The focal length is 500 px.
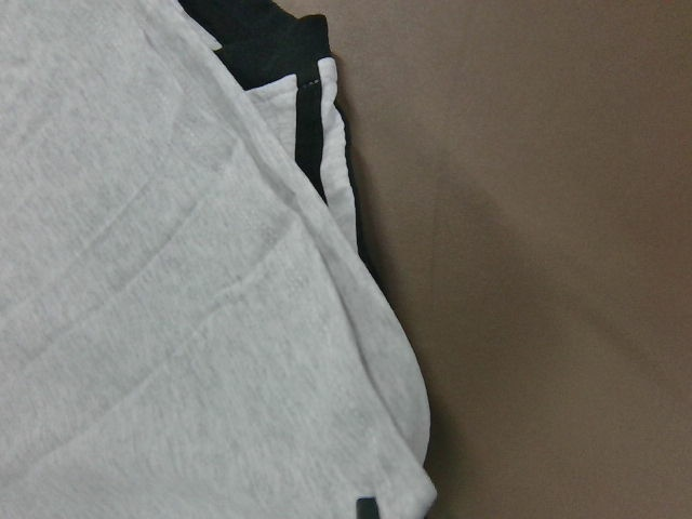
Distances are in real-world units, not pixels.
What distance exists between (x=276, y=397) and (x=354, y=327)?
44 mm

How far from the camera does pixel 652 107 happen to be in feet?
0.63

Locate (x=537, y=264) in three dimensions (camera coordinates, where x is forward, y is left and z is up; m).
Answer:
(0.197, -0.075, -0.003)

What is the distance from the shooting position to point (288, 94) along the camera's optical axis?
213 millimetres

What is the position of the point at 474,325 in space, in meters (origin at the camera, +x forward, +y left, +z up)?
(0.201, -0.051, -0.027)

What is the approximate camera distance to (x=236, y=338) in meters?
0.21

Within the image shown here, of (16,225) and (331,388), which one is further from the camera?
(16,225)

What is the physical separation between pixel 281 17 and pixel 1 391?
0.711 feet

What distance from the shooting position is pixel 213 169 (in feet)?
0.72

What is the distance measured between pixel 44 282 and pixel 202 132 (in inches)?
4.12

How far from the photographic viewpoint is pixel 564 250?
0.642 feet

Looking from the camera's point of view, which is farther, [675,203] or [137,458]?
[137,458]

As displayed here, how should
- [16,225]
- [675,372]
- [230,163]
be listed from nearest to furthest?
1. [675,372]
2. [230,163]
3. [16,225]

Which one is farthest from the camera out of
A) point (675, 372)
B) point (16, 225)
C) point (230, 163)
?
point (16, 225)

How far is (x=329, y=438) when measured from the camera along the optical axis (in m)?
0.20

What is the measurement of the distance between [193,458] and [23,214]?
14.1 cm

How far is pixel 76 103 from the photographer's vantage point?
0.774ft

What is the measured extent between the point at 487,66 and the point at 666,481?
0.17 metres

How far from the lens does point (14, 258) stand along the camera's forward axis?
23.9 centimetres

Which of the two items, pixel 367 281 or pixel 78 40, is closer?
pixel 367 281

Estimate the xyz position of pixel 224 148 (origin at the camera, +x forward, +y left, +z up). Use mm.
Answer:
(219, 54, 48)

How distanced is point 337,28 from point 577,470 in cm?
20.4

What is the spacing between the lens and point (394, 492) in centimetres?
18.6
